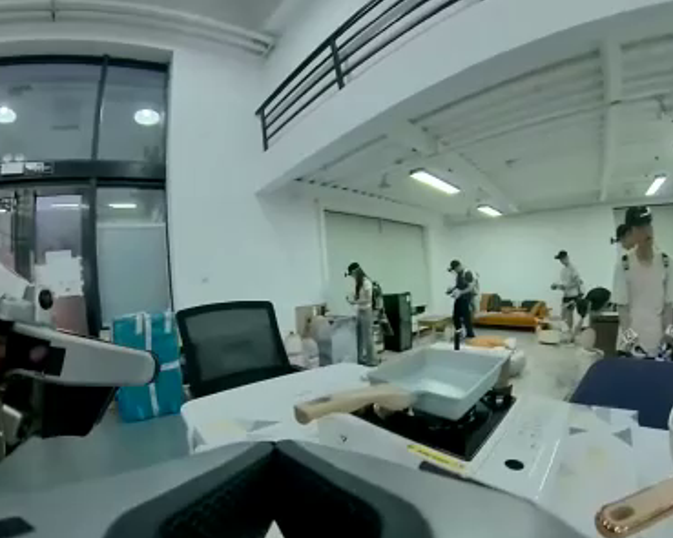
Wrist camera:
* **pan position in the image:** (x=456, y=378)
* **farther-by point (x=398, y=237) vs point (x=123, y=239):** 3.04 metres
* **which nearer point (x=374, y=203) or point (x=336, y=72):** point (x=336, y=72)
